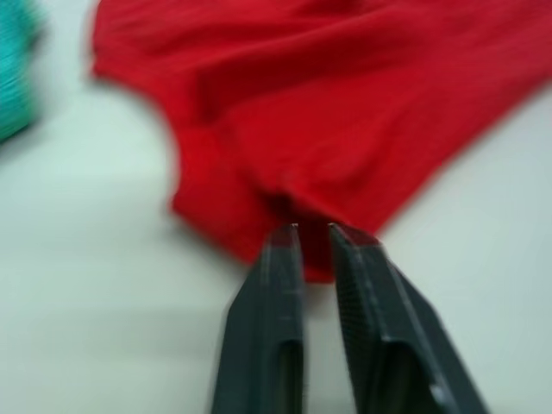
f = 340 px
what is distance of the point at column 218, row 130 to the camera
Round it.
15 cm

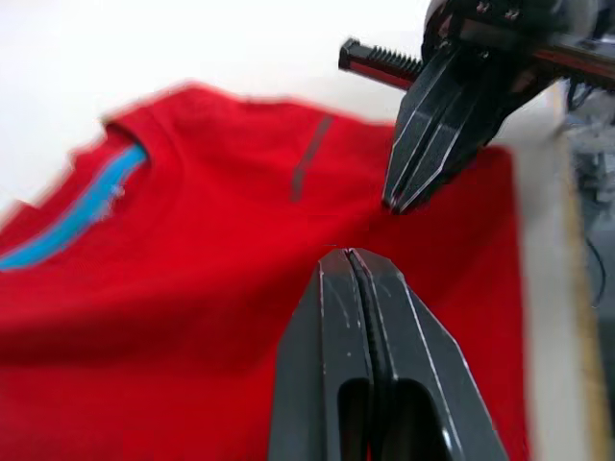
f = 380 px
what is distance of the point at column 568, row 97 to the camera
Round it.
24 cm

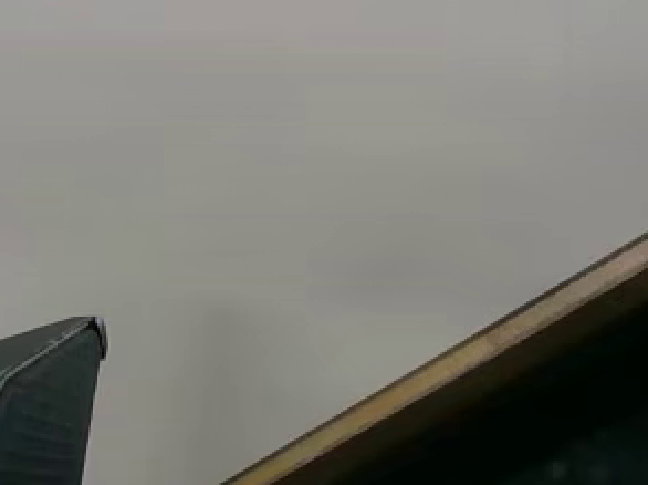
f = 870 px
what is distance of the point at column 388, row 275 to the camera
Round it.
14 cm

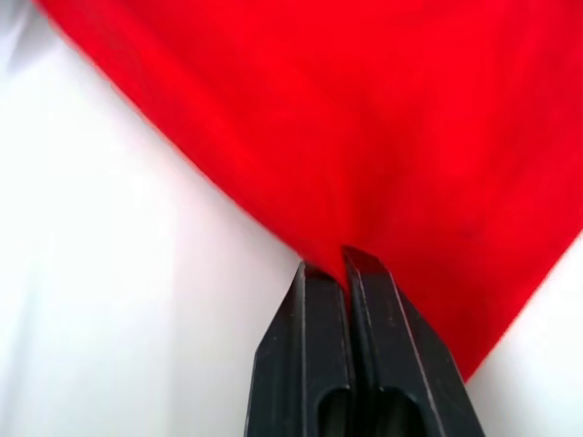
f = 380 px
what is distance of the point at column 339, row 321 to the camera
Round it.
6 cm

